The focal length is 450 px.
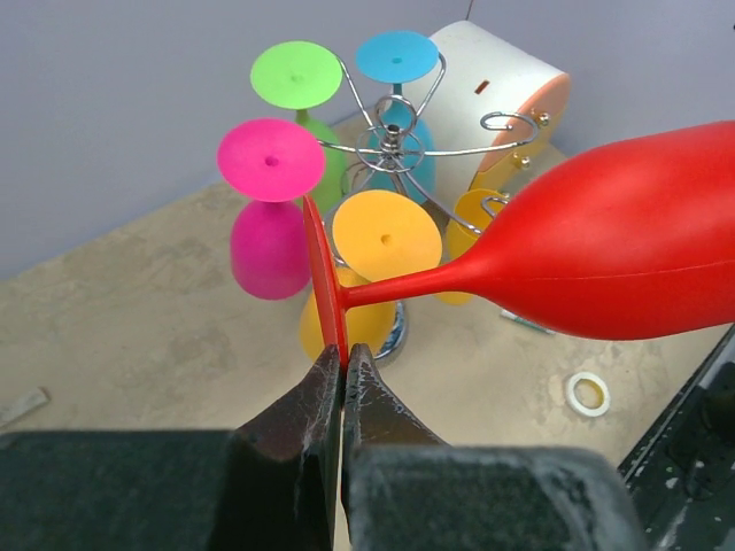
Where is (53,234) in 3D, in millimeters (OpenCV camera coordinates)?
(-447, -62, 617)

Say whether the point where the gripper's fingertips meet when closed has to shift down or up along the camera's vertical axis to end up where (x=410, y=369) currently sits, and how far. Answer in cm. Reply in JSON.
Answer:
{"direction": "down", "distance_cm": 9.7}

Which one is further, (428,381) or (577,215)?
(428,381)

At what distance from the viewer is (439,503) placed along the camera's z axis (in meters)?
0.03

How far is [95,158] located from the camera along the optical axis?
58.6 cm

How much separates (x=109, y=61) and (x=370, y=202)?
0.42m

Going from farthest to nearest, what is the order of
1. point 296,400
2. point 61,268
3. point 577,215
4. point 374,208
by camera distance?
point 61,268 > point 374,208 > point 577,215 > point 296,400

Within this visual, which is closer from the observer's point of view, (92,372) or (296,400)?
(296,400)

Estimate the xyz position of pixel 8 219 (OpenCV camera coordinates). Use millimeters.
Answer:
(-465, -76, 563)

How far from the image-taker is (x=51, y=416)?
52.6cm

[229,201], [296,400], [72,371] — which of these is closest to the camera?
[296,400]

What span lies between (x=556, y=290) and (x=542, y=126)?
508 millimetres

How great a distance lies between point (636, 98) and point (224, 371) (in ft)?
2.59

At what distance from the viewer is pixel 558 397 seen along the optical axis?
2.006 ft

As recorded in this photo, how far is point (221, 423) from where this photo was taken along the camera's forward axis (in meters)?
0.55

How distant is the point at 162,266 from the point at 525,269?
610 mm

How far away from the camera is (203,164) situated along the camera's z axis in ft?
2.34

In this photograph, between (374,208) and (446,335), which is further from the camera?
(446,335)

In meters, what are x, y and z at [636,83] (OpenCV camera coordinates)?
(0.440, -0.327, 0.737)

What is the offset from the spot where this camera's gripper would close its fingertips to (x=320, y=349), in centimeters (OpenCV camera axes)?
(-3.7, 3.6, 24.0)

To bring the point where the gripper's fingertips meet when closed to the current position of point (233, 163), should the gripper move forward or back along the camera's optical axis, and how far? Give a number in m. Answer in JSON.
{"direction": "forward", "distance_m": 0.163}

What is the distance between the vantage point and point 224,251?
0.67 metres

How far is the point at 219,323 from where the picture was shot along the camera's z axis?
61.2 cm

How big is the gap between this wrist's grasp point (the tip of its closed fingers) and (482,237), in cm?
6.7

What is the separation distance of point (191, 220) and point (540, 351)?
1.848ft

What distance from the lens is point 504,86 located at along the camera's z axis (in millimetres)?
550

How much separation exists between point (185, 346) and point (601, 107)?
0.80 meters
